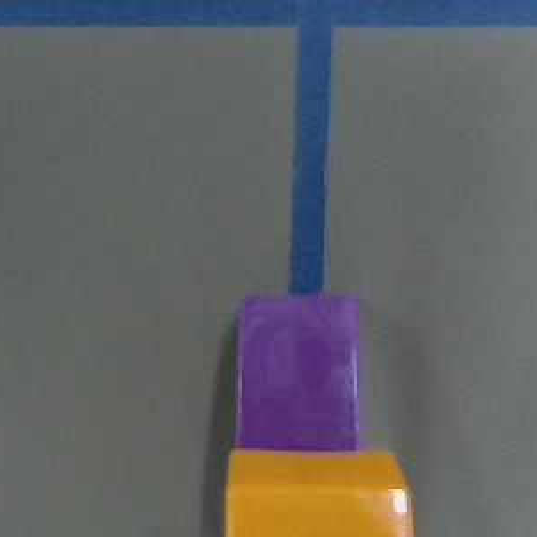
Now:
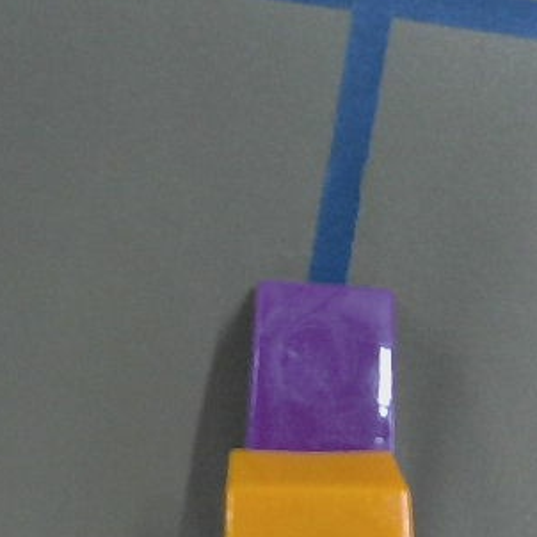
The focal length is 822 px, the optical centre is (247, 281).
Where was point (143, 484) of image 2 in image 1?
[171, 463]
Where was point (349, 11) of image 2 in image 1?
[294, 27]
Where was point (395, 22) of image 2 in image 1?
[336, 30]
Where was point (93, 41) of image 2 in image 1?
[77, 87]
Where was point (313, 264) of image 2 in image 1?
[293, 252]
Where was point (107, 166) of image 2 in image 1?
[103, 192]
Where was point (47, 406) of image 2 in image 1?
[80, 406]
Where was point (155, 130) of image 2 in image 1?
[140, 155]
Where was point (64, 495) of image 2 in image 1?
[105, 481]
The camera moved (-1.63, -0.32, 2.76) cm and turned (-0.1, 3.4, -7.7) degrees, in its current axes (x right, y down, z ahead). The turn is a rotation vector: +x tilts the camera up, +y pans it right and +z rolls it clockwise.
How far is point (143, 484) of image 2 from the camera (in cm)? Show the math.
In image 1: (171, 463)
Lens distortion: small
Without the rotation = (171, 463) rotated by (0.1, -3.4, 7.7) degrees = (98, 448)
Disparity in x = 98 − 143 = -45 px
Pixels from centre = 98 − 247 = -149 px
Depth = (focal length × move right − pixels from centre × move ahead) ÷ disparity = (822 × (-1.63) − (-149) × 2.76) ÷ (-45) = (-1339.86 − (-411.24)) ÷ (-45) = -928.62 ÷ (-45) = 20.6 cm
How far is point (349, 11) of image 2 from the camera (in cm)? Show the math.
In image 1: (294, 27)
Lens distortion: small
Without the rotation = (294, 27) rotated by (0.1, -3.4, 7.7) degrees = (279, 31)
Disparity in x = 279 − 349 = -70 px
Pixels from centre = 279 − 247 = 32 px
Depth = (focal length × move right − pixels from centre × move ahead) ÷ disparity = (822 × (-1.63) − 32 × 2.76) ÷ (-70) = (-1339.86 − 88.32) ÷ (-70) = -1428.18 ÷ (-70) = 20.4 cm
